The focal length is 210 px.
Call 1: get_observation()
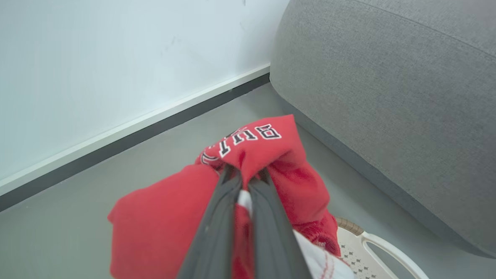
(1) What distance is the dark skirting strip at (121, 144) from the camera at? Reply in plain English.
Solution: Looking through the camera, the dark skirting strip at (121, 144) is about 45.8 centimetres away.
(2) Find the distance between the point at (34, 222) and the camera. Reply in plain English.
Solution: The depth of the point at (34, 222) is 35.1 centimetres.
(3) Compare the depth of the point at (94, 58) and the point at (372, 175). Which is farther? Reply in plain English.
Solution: Measured from the camera, the farther of the point at (94, 58) and the point at (372, 175) is the point at (372, 175).
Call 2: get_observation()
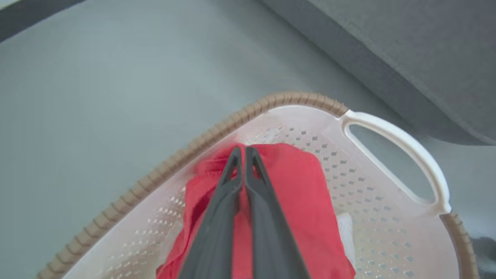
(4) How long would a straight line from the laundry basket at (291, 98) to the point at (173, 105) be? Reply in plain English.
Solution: A straight line from the laundry basket at (291, 98) to the point at (173, 105) would be 19.3 centimetres long.
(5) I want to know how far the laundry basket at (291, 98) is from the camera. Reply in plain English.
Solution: The distance from the camera to the laundry basket at (291, 98) is 17.6 centimetres.
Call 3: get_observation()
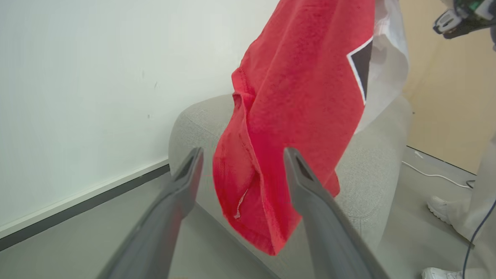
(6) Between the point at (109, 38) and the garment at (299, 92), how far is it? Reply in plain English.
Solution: Measured in 3D, the distance from the garment at (299, 92) to the point at (109, 38) is 50.0 centimetres.
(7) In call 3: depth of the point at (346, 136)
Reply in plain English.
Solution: The range from the camera to the point at (346, 136) is 17.3 centimetres.
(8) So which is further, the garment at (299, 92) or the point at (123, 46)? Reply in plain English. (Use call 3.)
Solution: Depth comparison of the garment at (299, 92) and the point at (123, 46): the farther is the point at (123, 46).
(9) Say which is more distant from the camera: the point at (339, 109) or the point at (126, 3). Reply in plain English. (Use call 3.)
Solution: Of the point at (339, 109) and the point at (126, 3), the one farther from the camera is the point at (126, 3).
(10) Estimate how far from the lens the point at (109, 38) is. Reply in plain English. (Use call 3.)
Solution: From where the picture was taken, the point at (109, 38) is about 46.1 centimetres away.
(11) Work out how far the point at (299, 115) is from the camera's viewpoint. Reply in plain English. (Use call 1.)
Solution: In camera coordinates, the point at (299, 115) has a depth of 46.0 centimetres.
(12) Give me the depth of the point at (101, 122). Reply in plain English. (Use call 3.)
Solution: The z-distance from the camera to the point at (101, 122) is 52.1 centimetres.
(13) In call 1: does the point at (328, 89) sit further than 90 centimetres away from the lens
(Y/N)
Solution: N
